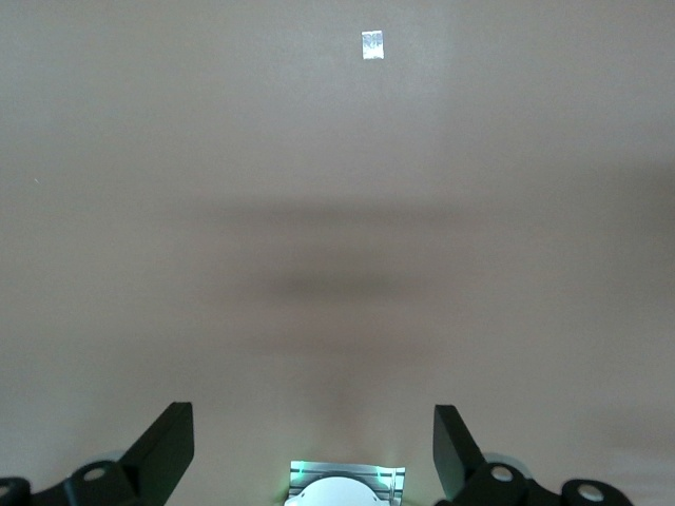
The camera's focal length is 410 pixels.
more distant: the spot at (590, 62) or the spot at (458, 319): The spot at (458, 319).
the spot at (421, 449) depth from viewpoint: 682 millimeters.
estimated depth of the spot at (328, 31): 481 millimeters.
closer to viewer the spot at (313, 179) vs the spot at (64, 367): The spot at (313, 179).
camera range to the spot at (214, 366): 636 millimeters.
